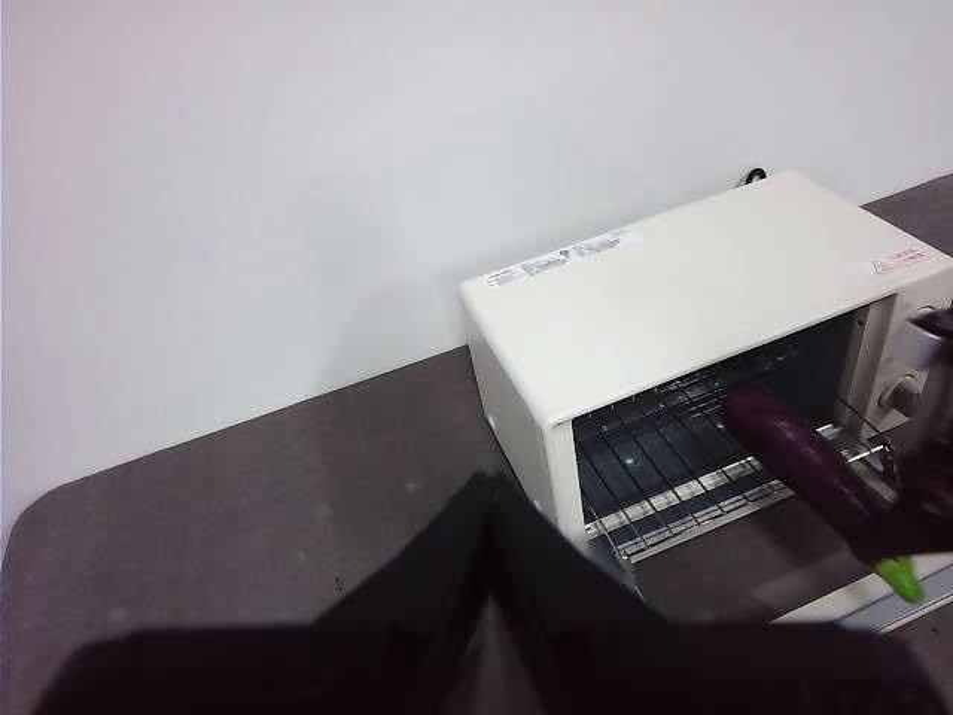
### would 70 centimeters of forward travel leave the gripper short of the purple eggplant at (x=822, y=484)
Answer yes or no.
no

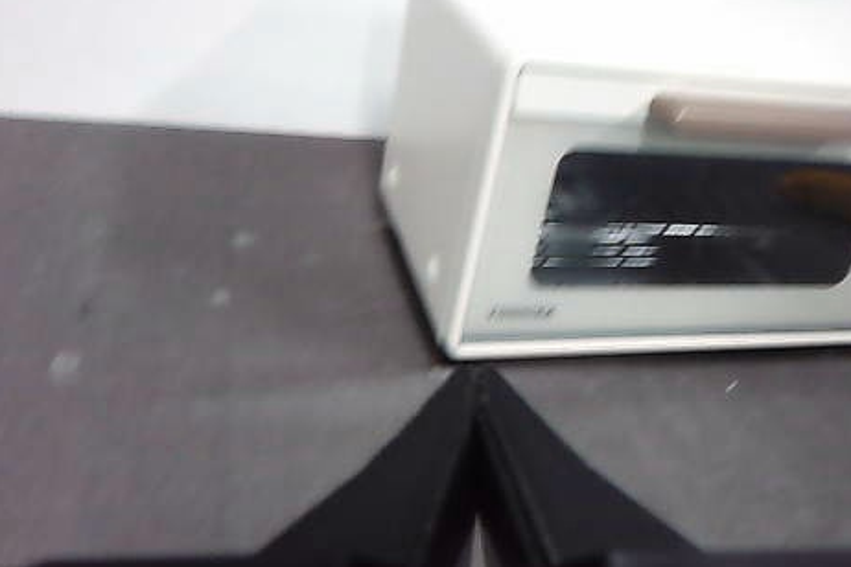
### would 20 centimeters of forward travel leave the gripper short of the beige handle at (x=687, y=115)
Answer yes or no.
yes

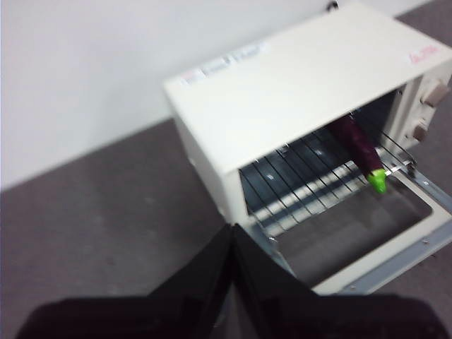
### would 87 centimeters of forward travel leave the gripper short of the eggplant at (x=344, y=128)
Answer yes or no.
no

